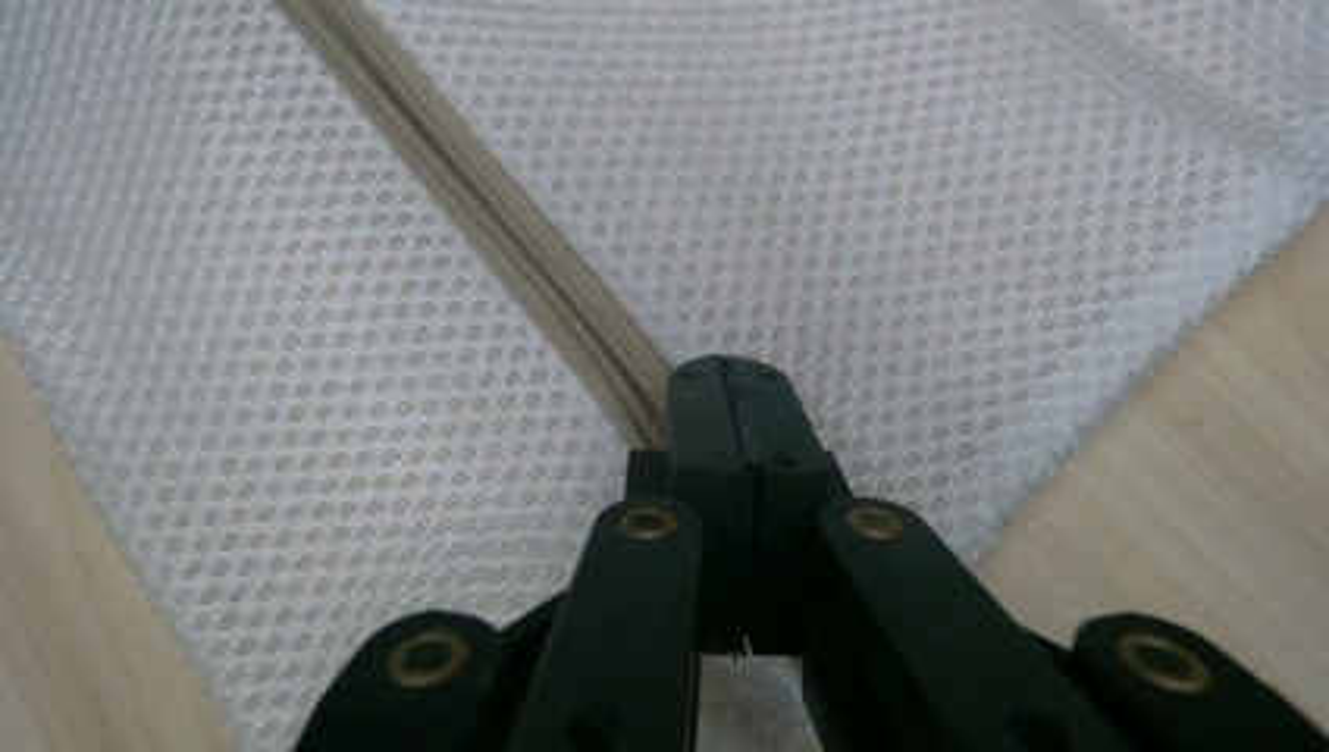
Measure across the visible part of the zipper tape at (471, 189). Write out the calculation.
True size ≈ 1.4 cm
Opposite edges: (457, 231), (516, 184)
Size in pixels = √((516 - 457)² + (231 - 184)²) = 75 px
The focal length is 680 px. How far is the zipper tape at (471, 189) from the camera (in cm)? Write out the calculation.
Depth = focal length × true size / size in pixels = 680 × 1.4 / 75 = 12.7 cm
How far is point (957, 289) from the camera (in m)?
0.118
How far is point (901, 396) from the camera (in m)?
0.111
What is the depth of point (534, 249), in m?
0.122
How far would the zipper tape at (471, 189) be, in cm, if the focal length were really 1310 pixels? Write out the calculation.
Depth = focal length × true size / size in pixels = 1310 × 1.4 / 75 = 24.5 cm
